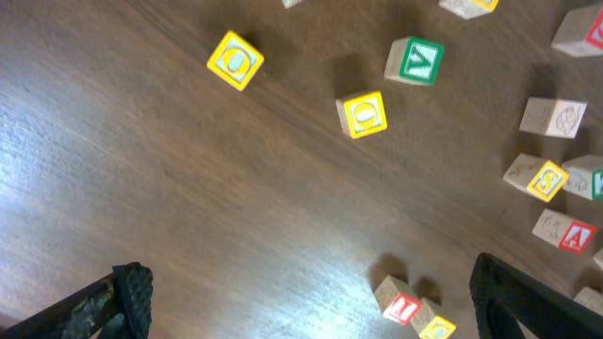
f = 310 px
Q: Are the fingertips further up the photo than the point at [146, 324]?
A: Yes.
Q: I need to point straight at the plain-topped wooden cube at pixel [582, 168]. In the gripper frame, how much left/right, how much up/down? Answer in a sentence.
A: Move 270 millimetres right and 55 millimetres down.
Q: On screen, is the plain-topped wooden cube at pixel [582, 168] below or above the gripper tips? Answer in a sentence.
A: In the image, the plain-topped wooden cube at pixel [582, 168] is above the gripper tips.
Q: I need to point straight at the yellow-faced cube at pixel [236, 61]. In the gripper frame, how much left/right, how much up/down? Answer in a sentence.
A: Shift 47 millimetres left and 45 millimetres up.
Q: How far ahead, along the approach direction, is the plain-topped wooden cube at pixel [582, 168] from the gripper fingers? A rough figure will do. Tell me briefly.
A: 193 millimetres ahead.
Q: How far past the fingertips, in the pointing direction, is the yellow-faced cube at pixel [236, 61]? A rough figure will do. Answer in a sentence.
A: I'd say 160 millimetres.
